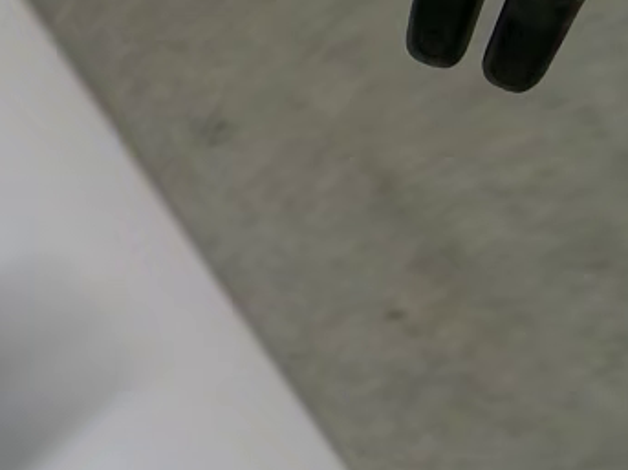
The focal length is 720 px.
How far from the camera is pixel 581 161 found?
0.549 meters

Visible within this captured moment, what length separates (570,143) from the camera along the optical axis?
54.8 centimetres

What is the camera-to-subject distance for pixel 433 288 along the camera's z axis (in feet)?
1.974

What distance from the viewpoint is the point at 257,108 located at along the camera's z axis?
607 millimetres

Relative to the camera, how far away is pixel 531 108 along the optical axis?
551 millimetres

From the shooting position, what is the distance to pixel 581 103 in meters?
0.539

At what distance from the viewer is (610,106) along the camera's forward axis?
53.3 cm

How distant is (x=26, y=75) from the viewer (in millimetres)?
386

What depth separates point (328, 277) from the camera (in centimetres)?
60.1
